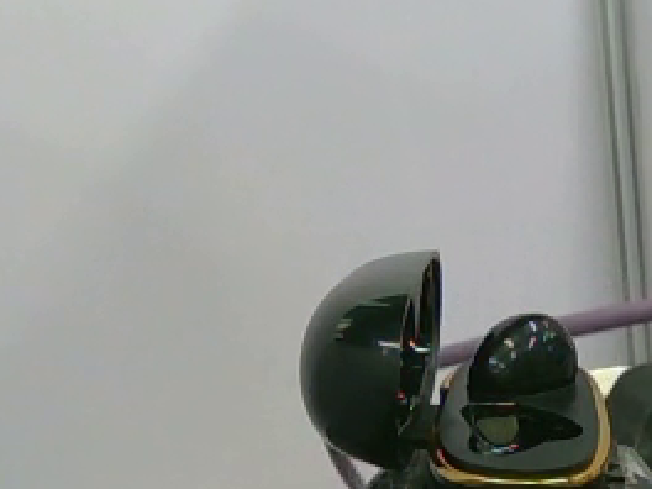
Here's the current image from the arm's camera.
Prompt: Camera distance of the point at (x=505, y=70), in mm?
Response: About 991 millimeters

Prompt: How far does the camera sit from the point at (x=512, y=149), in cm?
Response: About 100.3 centimeters

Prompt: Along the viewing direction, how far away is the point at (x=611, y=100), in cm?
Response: About 106.3 centimeters

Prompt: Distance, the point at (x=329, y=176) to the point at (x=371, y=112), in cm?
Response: About 7.4 centimeters

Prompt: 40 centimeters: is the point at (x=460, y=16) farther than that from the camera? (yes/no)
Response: Yes

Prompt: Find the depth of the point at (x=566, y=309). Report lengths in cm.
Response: About 105.6 centimeters

